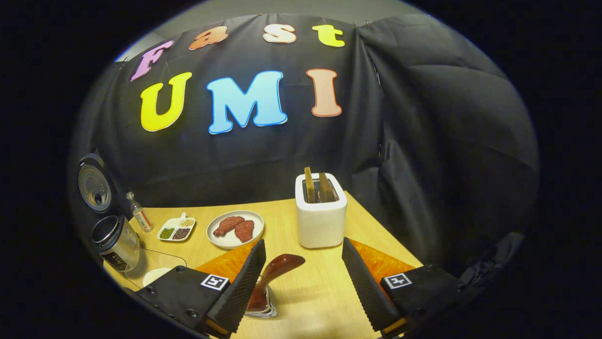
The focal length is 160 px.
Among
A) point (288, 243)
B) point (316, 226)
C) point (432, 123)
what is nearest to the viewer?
point (316, 226)

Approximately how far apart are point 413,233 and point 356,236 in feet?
1.480

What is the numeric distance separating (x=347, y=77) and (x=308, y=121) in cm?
37.7

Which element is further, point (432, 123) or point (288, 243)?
point (432, 123)

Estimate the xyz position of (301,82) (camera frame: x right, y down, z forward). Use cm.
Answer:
(-0.2, -46.1, 63.8)

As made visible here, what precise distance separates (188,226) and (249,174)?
376mm

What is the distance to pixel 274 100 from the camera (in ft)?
2.063

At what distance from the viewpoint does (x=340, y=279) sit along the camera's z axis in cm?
25.6

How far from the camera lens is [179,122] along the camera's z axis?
0.536m

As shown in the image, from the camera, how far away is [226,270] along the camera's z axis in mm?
76

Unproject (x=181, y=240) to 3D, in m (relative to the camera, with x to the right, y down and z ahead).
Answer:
(-0.420, 0.277, 0.378)

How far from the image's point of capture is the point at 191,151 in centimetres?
58.9

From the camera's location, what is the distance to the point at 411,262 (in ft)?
0.796

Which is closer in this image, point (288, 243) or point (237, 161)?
point (288, 243)

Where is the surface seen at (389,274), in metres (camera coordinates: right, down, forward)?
(0.056, 0.075, 0.067)

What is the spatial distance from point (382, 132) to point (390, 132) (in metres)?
0.043

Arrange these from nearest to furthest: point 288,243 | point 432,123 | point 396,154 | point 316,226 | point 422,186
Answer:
point 316,226 → point 288,243 → point 432,123 → point 422,186 → point 396,154

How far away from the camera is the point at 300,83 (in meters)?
0.639

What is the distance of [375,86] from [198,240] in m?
1.137

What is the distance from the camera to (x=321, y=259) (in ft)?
1.080

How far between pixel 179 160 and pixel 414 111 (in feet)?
3.750

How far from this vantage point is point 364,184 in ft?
2.582
